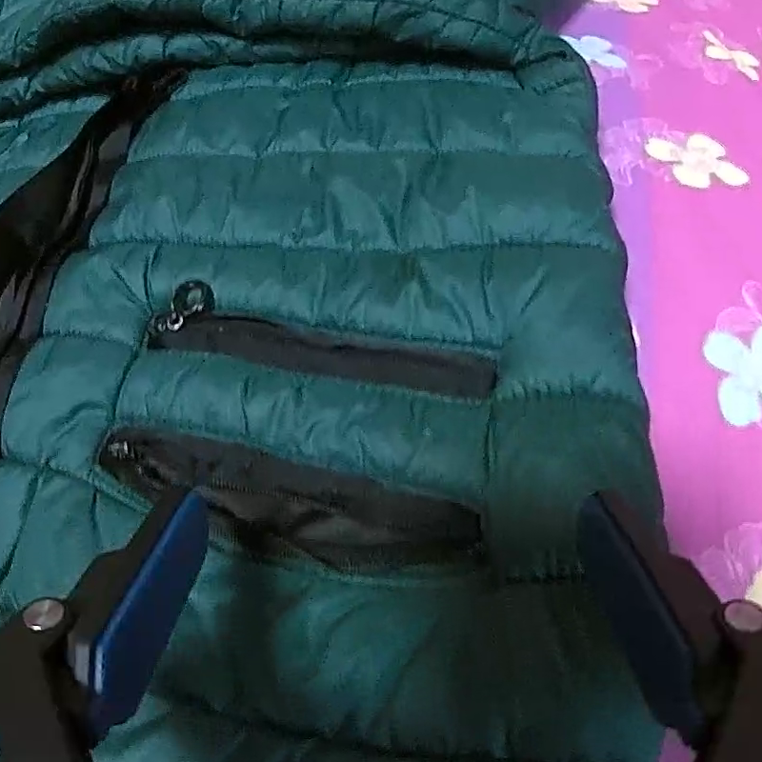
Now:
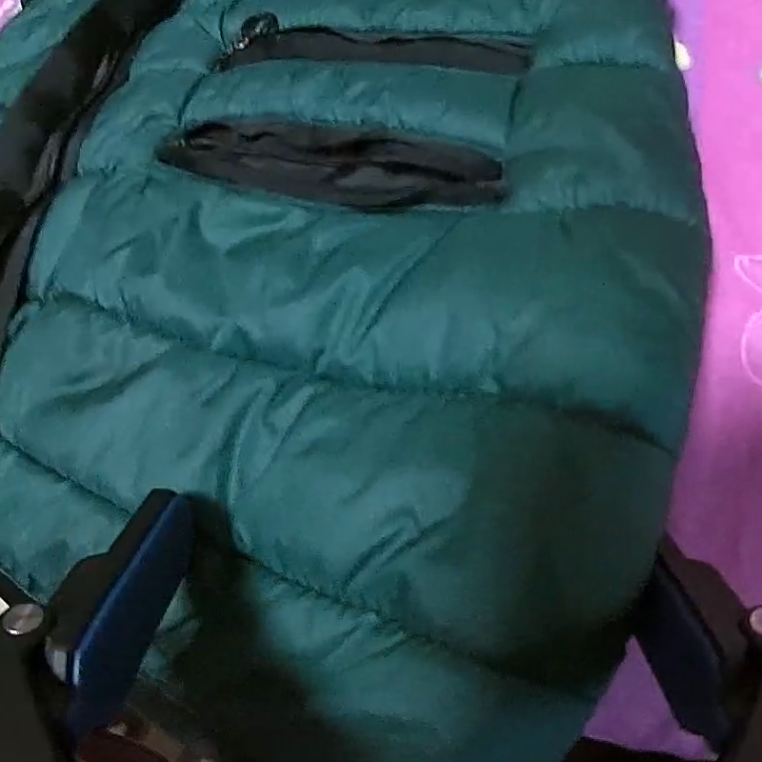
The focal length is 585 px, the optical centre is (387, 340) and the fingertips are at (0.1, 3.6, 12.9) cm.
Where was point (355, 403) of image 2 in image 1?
out of view
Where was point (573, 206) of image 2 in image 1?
[554, 568]
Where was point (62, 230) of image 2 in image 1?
[1, 526]
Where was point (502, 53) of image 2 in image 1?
[469, 372]
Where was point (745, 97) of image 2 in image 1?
[690, 379]
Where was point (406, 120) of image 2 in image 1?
[377, 461]
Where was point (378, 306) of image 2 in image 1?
[390, 687]
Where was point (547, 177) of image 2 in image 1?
[526, 533]
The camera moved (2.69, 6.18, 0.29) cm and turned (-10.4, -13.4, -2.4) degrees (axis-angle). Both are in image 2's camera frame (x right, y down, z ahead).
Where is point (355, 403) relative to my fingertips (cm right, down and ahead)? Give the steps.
Same point in image 1: out of view, so can't triangulate
Estimated depth ≈ 11.1 cm
Right of the camera = (x − centre x) × depth ÷ focal length = (355 − 387) × 11.1 ÷ 585 = -0.6 cm
Down from the camera = (y − centre y) × depth ÷ focal length = (403 − 340) × 11.1 ÷ 585 = 1.2 cm
Offset = (right, down, depth) − fingertips = (-0.6, 1.2, 11.1) − (0.1, 3.6, 12.9) = (-0.7, -2.4, -1.8) cm
Would the fingertips close on that exact spot? no
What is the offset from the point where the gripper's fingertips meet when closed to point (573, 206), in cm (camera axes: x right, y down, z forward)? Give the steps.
Same point in image 1: (554, 568)
Lens distortion: too large to triangulate
Estimated depth ≈ 11.5 cm
Right of the camera ≈ 3.9 cm
Down from the camera ≈ -2.8 cm
Offset = (right, down, depth) − fingertips = (3.9, -2.8, 11.5) − (0.1, 3.6, 12.9) = (3.8, -6.4, -1.4) cm
Would the fingertips close on that exact spot? no
